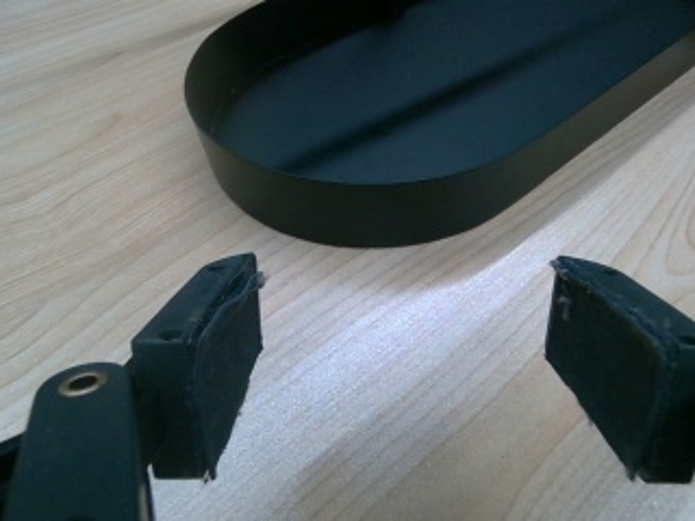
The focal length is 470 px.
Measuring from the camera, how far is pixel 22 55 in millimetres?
275

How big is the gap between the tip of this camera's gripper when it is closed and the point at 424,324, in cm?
3.9

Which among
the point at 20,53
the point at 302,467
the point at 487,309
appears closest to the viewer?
the point at 302,467

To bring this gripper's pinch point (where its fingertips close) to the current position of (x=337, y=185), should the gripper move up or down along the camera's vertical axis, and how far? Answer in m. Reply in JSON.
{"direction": "up", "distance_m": 0.030}

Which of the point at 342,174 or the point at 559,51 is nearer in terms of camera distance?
the point at 342,174

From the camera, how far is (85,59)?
26.7 centimetres

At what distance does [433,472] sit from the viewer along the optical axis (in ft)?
0.393

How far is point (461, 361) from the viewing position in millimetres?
138

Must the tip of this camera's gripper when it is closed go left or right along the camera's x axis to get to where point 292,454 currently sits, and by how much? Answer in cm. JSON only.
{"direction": "left", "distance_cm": 2.8}

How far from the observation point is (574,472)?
117mm

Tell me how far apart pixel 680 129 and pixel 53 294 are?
0.256 metres

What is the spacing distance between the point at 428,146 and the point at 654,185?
88 millimetres

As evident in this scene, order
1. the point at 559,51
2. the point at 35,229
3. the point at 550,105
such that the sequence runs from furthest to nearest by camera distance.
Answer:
the point at 559,51 > the point at 550,105 > the point at 35,229

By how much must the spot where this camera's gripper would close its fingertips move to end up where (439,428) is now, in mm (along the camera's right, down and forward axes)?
(12, 39, 14)

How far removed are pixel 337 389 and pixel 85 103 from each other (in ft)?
0.666

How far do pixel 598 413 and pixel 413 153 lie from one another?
5.37 inches

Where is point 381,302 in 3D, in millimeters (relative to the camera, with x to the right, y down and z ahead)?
(11, 14, 153)

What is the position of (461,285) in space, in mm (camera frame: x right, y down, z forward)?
(38, 8, 155)

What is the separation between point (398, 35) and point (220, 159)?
14.5cm

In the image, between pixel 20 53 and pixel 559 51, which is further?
pixel 20 53

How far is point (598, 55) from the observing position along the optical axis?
0.767ft

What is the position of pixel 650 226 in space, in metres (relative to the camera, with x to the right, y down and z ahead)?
(0.108, -0.012, 0.164)

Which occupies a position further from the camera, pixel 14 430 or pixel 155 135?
pixel 155 135

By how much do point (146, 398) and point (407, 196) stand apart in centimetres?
10.1

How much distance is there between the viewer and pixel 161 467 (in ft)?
0.237

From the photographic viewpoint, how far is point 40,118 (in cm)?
23.3

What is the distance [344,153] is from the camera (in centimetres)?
19.9
